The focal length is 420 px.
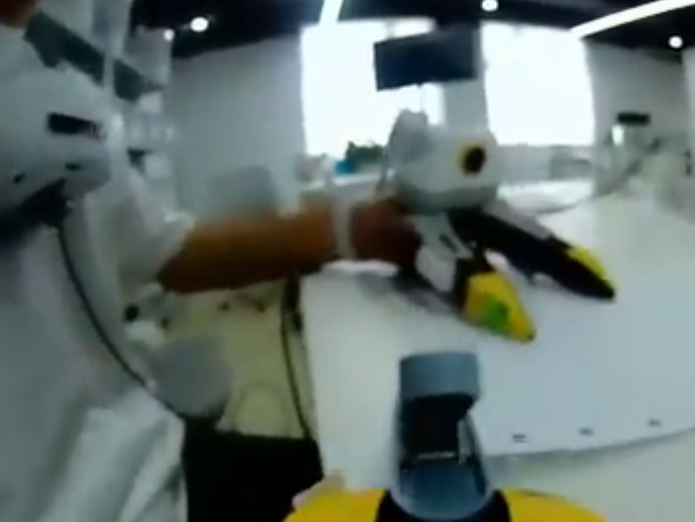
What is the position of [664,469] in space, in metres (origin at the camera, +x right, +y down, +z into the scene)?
(0.106, 0.072, 0.102)

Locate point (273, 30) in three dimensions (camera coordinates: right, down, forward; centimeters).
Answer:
(-94.2, -255.9, 419.3)

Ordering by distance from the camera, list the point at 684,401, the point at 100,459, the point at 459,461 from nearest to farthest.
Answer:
the point at 459,461, the point at 684,401, the point at 100,459

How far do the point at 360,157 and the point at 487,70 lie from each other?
219.5 centimetres

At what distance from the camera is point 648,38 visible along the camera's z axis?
4221 mm

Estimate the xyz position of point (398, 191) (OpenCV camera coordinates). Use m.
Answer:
(0.040, -0.056, 0.335)

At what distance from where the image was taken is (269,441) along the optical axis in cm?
40.9

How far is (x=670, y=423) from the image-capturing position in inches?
4.80

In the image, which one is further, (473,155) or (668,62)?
(668,62)

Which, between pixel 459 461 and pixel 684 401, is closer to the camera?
pixel 459 461

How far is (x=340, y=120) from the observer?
14.458ft

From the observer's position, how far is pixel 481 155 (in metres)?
0.300

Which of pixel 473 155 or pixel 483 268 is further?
pixel 473 155

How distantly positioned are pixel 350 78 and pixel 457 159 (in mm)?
4489

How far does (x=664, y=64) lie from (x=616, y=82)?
1043 millimetres

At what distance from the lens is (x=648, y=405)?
13.7 cm

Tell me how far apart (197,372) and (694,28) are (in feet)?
21.081

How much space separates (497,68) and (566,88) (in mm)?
963

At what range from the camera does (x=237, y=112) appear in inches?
170.80

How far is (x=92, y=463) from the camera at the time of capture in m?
0.245

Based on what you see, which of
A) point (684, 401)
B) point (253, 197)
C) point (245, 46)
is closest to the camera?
point (684, 401)

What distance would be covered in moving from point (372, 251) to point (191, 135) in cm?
455.7

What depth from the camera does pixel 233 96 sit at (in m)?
4.310
